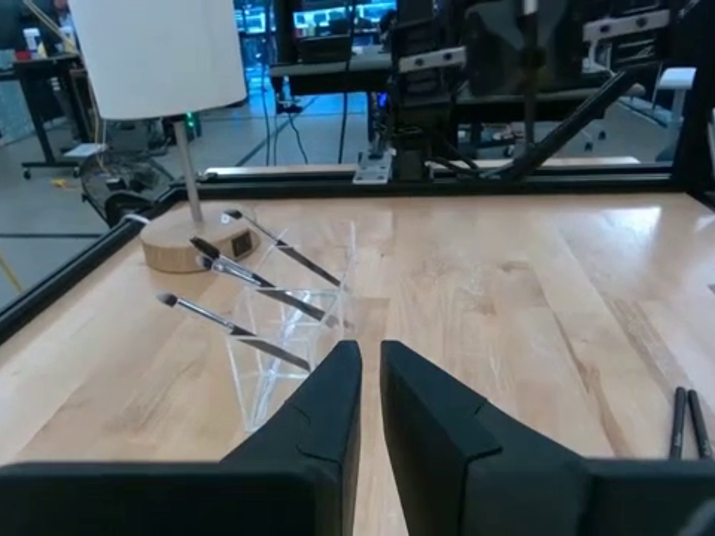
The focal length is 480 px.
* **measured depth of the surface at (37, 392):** 354 millimeters.
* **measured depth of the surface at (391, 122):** 692 millimeters.
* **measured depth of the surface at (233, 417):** 327 millimeters.
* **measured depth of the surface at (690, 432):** 307 millimeters.
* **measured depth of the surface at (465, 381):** 353 millimeters.
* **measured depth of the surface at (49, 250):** 2670 millimeters.
